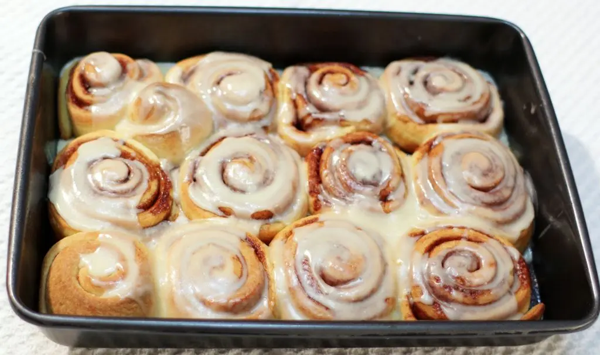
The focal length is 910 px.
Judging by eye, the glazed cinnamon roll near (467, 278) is 21.4in from the camera.
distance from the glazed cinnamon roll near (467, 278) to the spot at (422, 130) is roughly 4.8in
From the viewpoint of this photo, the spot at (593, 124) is 27.1in away.
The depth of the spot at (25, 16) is 27.8in.
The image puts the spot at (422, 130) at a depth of 24.4in.
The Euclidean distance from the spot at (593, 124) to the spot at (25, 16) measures 17.5in.
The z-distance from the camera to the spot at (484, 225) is 22.7in.
